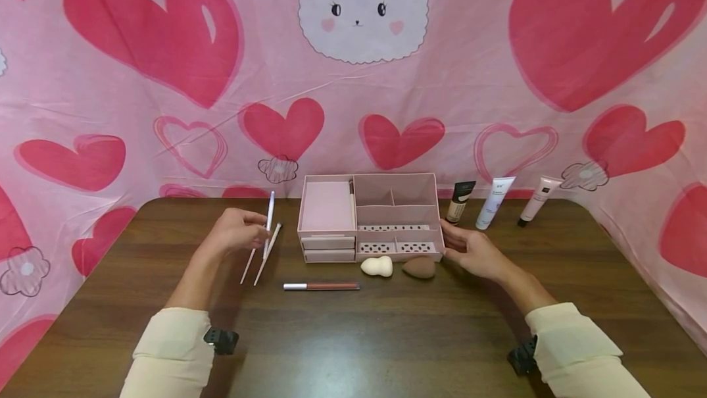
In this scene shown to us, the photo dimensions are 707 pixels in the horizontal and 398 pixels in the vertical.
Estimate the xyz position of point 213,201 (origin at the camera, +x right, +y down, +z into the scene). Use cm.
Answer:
(-34.2, 0.7, 72.4)

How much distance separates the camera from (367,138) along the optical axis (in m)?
0.574

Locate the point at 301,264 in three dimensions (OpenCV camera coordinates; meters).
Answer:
(-0.099, 0.139, 0.573)

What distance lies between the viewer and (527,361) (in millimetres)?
418

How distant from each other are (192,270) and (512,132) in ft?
1.896

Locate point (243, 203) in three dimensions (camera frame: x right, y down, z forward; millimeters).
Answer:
(-277, 11, 751)

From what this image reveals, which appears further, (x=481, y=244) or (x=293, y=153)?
(x=293, y=153)

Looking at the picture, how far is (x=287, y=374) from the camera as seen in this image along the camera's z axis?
17.07 inches

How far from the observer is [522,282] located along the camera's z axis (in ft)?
1.442

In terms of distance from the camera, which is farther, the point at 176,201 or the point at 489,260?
the point at 176,201

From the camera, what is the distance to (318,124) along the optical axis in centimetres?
55.9

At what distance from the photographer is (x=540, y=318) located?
0.397 metres

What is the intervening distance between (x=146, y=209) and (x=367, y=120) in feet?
1.838

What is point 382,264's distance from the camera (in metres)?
0.538

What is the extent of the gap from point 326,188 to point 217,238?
0.244 meters

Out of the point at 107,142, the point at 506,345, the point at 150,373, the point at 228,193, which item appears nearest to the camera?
the point at 150,373

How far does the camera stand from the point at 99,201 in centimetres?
58.1

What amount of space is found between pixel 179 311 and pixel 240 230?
0.470 ft

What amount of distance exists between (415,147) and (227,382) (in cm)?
52.2

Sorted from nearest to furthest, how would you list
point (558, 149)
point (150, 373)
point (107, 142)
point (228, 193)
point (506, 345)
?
point (150, 373)
point (506, 345)
point (107, 142)
point (558, 149)
point (228, 193)

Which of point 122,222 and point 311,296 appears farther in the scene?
point 122,222

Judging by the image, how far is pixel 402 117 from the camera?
533 mm

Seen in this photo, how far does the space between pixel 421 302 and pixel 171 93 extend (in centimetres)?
59.0
